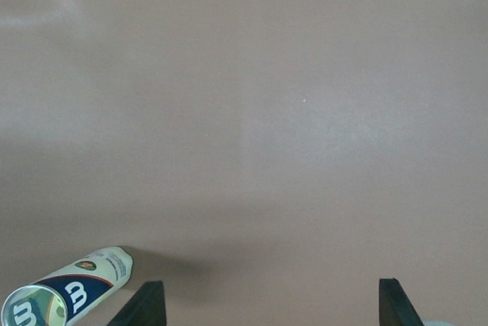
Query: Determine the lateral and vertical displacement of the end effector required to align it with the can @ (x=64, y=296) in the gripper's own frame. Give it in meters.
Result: 0.272 meters left; 0.147 meters down
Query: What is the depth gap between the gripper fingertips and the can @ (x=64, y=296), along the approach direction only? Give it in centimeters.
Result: 26.6 centimeters
